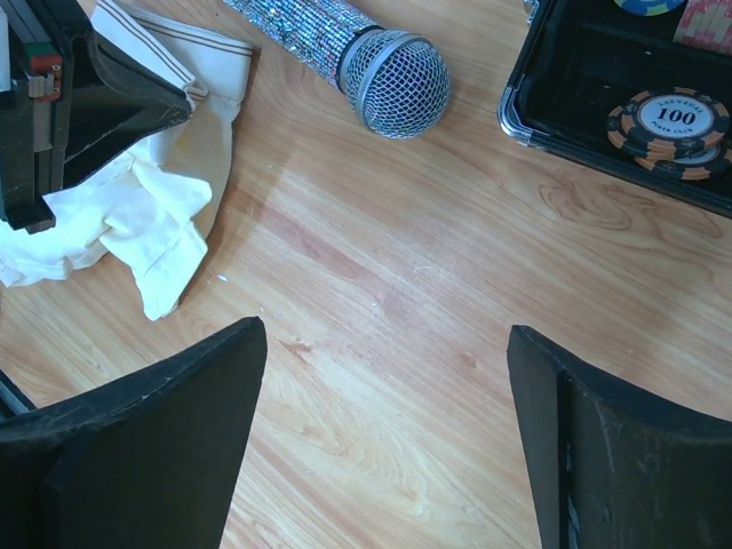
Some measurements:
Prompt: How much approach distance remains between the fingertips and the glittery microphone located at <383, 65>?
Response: Approx. 13.2 cm.

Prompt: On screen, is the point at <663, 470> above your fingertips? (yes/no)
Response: No.

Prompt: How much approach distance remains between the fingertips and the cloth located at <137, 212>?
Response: Approx. 16.0 cm.

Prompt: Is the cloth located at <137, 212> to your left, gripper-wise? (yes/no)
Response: yes

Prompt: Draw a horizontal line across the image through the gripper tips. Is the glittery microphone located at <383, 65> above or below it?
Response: Above.

